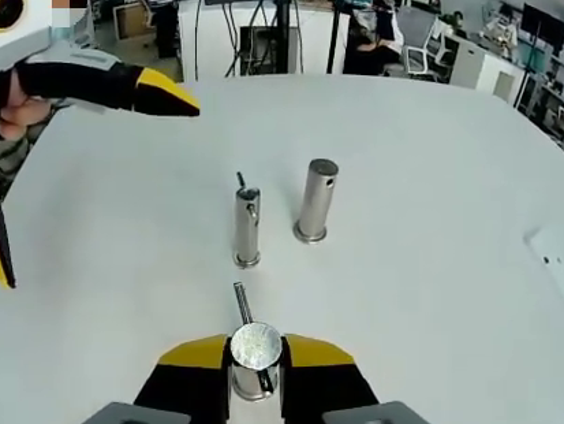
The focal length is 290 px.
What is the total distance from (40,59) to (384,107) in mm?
457

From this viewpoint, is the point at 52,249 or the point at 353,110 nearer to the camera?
the point at 52,249

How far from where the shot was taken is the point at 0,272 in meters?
0.08

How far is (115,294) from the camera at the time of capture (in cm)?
17.0

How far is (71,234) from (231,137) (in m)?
0.20

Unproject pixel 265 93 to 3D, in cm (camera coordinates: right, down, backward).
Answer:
(-2.1, -18.2, -42.1)

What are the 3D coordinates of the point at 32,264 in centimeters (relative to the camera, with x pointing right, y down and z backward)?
(-20.6, 4.6, -17.2)

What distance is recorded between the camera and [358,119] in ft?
1.27

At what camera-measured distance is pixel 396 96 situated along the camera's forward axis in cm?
48.0

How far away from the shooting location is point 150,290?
178 millimetres

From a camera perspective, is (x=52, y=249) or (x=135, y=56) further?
(x=135, y=56)

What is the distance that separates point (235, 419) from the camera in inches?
5.01

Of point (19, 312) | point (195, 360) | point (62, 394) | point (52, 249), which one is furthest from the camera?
point (52, 249)

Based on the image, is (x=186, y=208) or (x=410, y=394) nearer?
(x=410, y=394)

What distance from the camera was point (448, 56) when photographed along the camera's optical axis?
268.9 centimetres

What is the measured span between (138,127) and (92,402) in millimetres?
320

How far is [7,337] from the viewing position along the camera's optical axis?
0.405 ft

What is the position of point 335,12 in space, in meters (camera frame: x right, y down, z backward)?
(0.364, -1.178, -1.421)

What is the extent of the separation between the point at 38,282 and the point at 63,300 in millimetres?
34

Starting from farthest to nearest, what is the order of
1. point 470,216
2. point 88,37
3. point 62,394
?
point 88,37 > point 470,216 > point 62,394

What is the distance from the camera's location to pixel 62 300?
0.518ft

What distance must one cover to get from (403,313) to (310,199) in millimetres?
106

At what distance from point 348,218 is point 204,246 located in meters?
0.12
